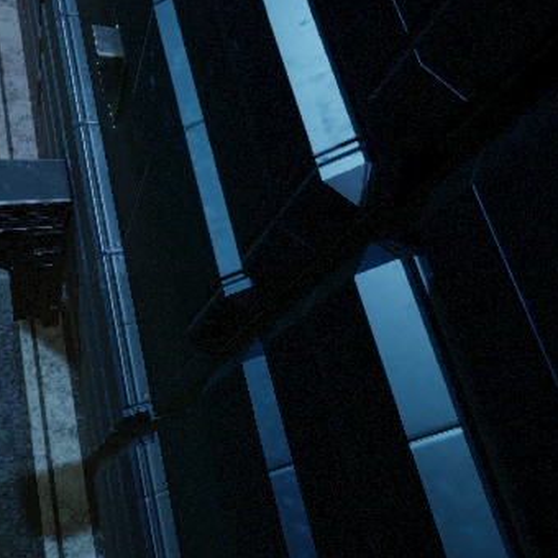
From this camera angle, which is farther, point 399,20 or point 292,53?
point 292,53

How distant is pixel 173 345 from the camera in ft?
12.9

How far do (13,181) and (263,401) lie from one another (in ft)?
17.6

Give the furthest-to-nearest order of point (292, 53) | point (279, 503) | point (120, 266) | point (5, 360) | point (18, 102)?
1. point (18, 102)
2. point (5, 360)
3. point (120, 266)
4. point (279, 503)
5. point (292, 53)

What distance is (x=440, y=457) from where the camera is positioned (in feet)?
3.83

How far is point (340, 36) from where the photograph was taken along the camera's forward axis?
150 cm

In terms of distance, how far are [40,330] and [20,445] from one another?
6.65ft

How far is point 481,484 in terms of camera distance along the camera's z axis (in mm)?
1126

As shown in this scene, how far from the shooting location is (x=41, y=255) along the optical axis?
754 cm

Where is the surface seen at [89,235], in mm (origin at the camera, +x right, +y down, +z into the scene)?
(-1883, -469, 5587)

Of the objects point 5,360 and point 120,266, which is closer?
point 120,266

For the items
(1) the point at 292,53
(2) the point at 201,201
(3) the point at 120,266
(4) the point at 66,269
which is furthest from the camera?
(4) the point at 66,269

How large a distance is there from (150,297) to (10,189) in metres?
2.90

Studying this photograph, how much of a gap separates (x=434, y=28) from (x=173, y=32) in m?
1.91

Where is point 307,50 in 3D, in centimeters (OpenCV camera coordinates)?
(9, -67, 148)

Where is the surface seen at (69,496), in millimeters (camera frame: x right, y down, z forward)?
(-3501, 3676, 9783)

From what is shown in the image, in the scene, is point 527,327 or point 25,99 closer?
point 527,327

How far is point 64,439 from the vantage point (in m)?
10.1

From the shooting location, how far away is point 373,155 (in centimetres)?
137

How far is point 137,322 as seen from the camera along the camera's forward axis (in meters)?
5.02

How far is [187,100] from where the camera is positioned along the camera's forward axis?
243 centimetres

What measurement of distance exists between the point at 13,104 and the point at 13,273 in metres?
5.46

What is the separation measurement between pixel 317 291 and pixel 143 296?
326 centimetres
